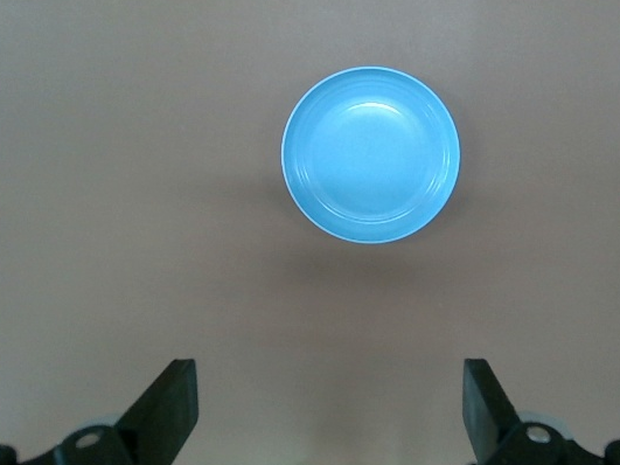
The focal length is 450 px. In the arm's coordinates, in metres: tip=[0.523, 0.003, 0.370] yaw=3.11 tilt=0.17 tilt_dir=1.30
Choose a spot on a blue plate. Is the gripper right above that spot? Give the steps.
Blue plate: pixel (370, 148)
Going straight down, the gripper lands at: (363, 170)
Error right in the picture ≈ 0.008 m
Error up in the picture ≈ 0.024 m
Picture right, in the arm's axes = (cos(yaw), sin(yaw)) = (cos(3.11), sin(3.11)) = (-1.000, 0.032)
Picture up, in the arm's axes = (-sin(yaw), cos(yaw)) = (-0.032, -1.000)
Move = error right × picture right + error up × picture up = 0.008 × (-1.000, 0.032) + 0.024 × (-0.032, -1.000) = (-0.009, -0.024) m
New position = tip + move = (0.523, 0.003) + (-0.009, -0.024) = (0.514, -0.021) m
Length of the move = √((-0.009)² + (-0.024)²) = 0.026 m
Lined up (within 0.02 m)? 0.026 ≥ 0.02, so no
